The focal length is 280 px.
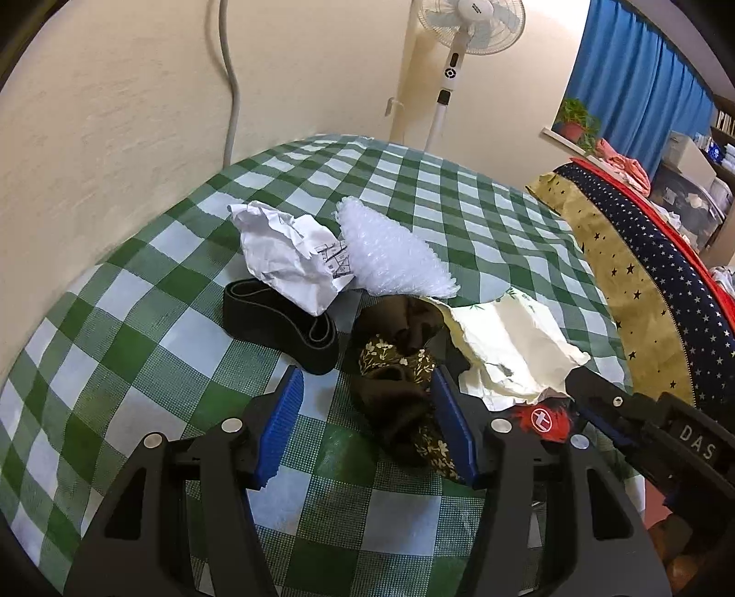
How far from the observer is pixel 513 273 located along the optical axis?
0.763ft

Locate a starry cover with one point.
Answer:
(643, 275)

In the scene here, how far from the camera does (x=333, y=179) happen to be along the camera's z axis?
29.8 centimetres

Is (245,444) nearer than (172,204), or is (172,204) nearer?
(245,444)

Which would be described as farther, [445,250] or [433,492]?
[445,250]

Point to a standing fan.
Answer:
(460, 27)

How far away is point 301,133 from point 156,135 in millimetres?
305

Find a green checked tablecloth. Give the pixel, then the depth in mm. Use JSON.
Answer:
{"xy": [138, 294], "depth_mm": 122}

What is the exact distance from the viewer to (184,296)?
0.453ft

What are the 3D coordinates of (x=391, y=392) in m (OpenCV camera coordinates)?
(0.009, 0.036, 0.107)

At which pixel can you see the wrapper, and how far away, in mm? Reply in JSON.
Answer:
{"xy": [544, 420], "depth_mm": 135}

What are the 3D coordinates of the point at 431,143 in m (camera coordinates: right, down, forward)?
(0.281, -0.696, 1.097)

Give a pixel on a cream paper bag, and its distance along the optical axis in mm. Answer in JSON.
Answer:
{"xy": [509, 344], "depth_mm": 174}

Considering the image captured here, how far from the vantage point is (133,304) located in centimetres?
11.7

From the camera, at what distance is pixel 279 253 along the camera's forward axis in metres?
0.140

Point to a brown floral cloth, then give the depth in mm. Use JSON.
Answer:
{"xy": [396, 376], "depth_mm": 115}

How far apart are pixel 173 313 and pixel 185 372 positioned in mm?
36

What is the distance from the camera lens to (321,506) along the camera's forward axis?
9.5 centimetres

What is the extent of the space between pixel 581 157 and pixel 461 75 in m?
0.767

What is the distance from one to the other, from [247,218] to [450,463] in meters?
0.152

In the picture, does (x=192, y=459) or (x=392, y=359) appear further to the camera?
(x=392, y=359)

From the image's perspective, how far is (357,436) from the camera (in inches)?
4.71

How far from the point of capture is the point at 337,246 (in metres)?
0.150
